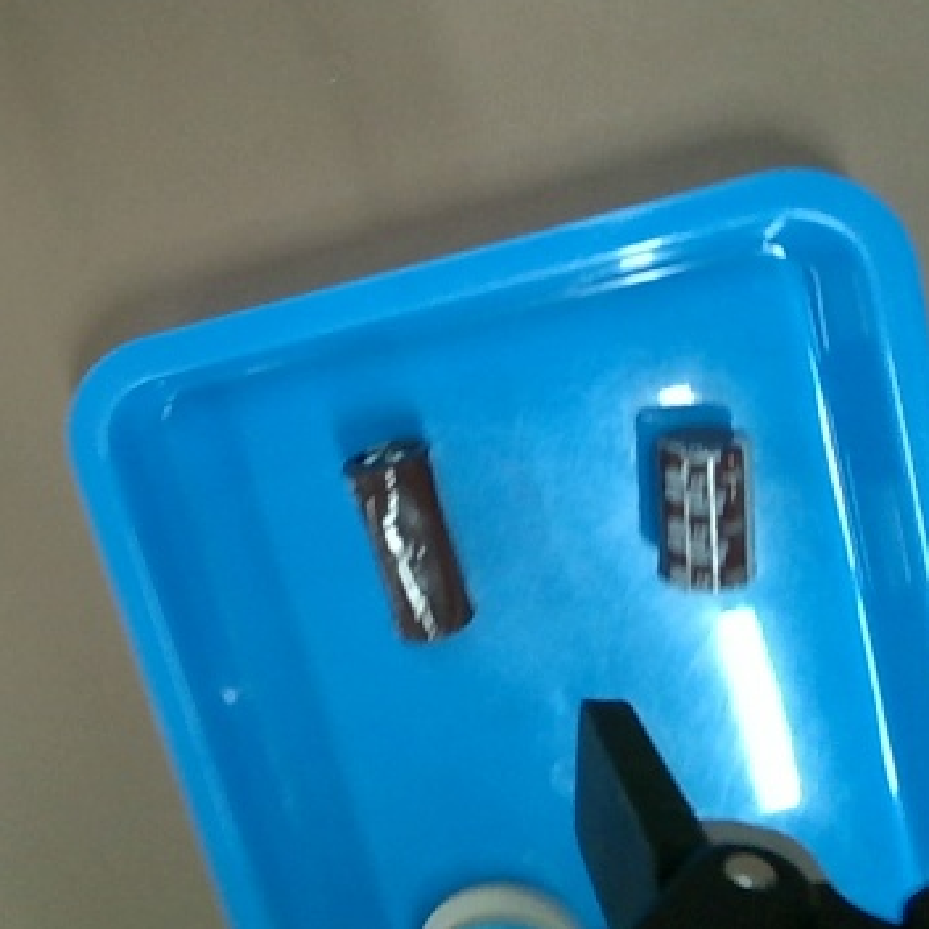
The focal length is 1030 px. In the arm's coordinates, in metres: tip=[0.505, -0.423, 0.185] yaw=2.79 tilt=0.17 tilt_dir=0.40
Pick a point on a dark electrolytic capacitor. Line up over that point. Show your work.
Dark electrolytic capacitor: pixel (394, 481)
Going straight down, the gripper lands at: (378, 443)
Gap right in the image: about 0.007 m
Gap up in the image: about -0.007 m
Image right, in the arm's axes = (cos(yaw), sin(yaw)) = (cos(2.79), sin(2.79)) = (-0.939, 0.344)
Image up, in the arm's axes = (-sin(yaw), cos(yaw)) = (-0.344, -0.939)
Move = gap right * image right + gap up * image up = 0.007 * (-0.939, 0.344) + (-0.007) * (-0.344, -0.939) = (-0.004, 0.009) m
Goal = tip + move = (0.505, -0.423) + (-0.004, 0.009) = (0.501, -0.414) m
Length of the move = sqrt((-0.004)^2 + 0.009^2) = 0.010 m
Lined up already (within 0.02 m)? 0.010 < 0.02, so yes
